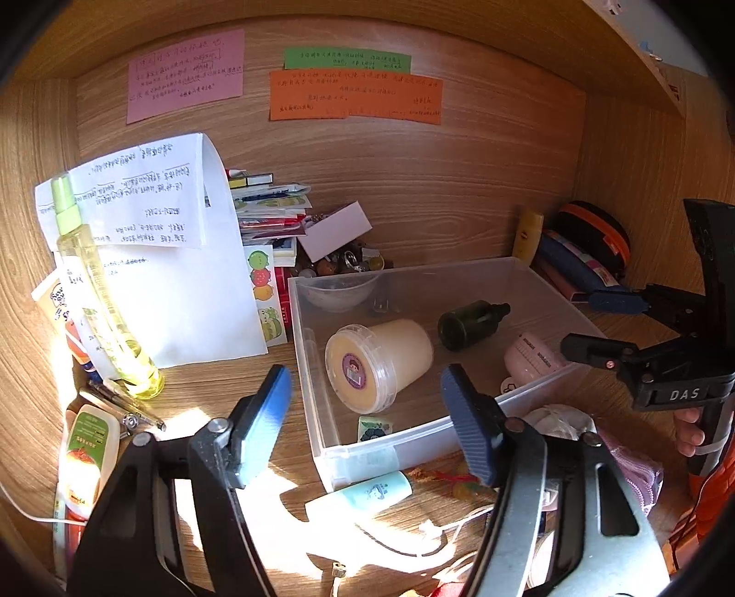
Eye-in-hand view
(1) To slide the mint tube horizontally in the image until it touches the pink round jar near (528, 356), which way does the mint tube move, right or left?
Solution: Right
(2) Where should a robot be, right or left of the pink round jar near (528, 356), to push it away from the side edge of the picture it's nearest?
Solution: Right
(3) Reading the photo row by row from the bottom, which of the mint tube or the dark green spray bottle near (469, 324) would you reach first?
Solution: The mint tube
